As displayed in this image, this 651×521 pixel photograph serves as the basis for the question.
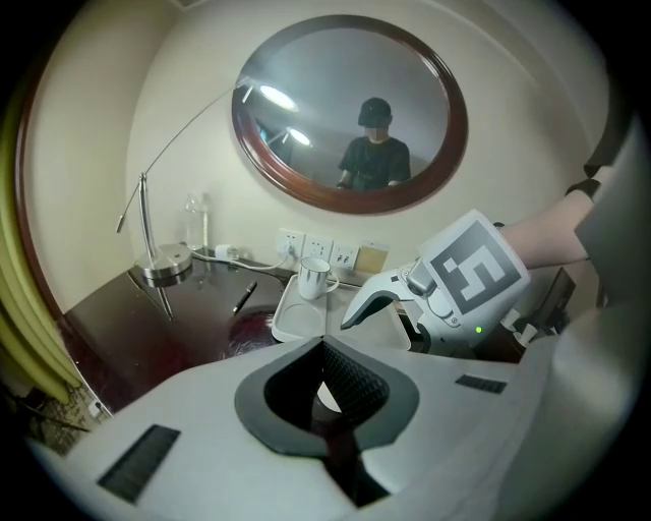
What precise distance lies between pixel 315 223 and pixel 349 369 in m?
0.47

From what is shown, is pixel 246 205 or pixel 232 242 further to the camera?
pixel 232 242

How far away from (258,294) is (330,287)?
0.678 feet

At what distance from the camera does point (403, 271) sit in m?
0.16

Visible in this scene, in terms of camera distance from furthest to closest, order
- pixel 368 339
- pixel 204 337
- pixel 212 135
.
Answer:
pixel 212 135, pixel 368 339, pixel 204 337

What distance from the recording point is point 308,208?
0.48 m

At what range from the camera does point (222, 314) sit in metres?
0.30

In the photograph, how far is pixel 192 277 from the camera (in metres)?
0.37

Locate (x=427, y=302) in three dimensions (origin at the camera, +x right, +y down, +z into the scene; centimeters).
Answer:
(10.1, 4.3, 13.0)

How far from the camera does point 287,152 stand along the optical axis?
409 millimetres

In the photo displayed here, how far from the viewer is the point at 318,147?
40.0 centimetres

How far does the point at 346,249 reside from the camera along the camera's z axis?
0.52 metres

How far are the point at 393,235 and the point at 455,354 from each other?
44.7 centimetres

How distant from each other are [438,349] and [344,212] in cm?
42.3

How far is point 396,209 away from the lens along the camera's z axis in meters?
0.45

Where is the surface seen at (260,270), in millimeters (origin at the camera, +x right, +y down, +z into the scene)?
(-215, 39, 503)

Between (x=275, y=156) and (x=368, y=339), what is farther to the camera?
(x=275, y=156)

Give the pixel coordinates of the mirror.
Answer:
[350, 114]
